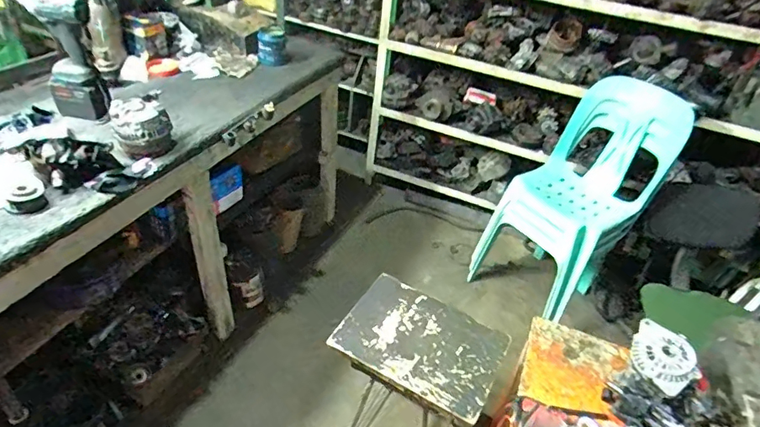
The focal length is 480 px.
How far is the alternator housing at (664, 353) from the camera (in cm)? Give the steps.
Edge pixels: (638, 329), (699, 378)
Physical size ≈ 18.5 cm
Size in pixels = sqrt((699 - 638)^2 + (378 - 329)^2) = 78 px
Depth = focal length * physical size / size in pixels = 480 * 18.5 / 78 = 113.8 cm
